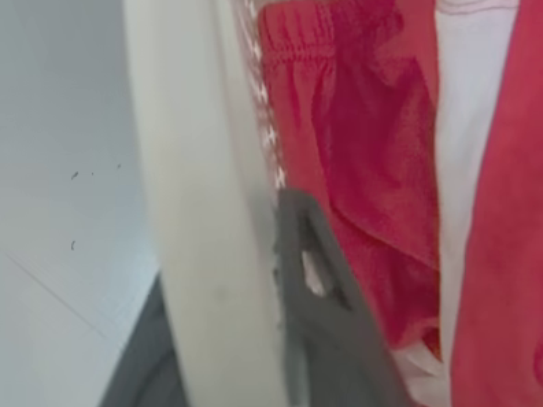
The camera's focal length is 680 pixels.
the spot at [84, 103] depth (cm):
29.9
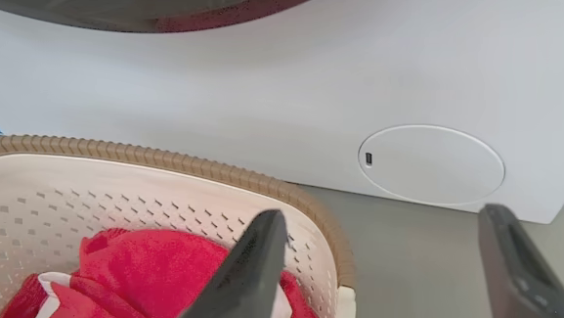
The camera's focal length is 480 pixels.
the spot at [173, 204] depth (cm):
34.6
